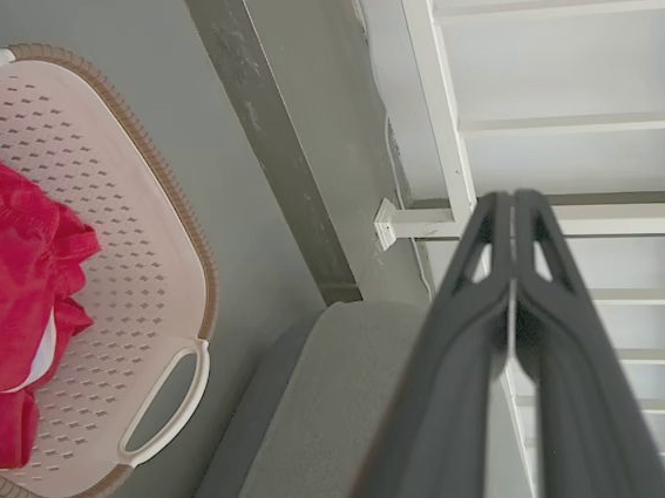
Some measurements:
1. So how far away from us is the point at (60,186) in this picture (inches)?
20.7
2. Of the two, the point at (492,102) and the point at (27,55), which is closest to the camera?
point at (27,55)
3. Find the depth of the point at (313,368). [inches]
28.8
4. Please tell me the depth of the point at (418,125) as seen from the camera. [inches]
44.3
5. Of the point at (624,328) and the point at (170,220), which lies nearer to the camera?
point at (170,220)
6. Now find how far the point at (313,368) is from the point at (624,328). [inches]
31.7
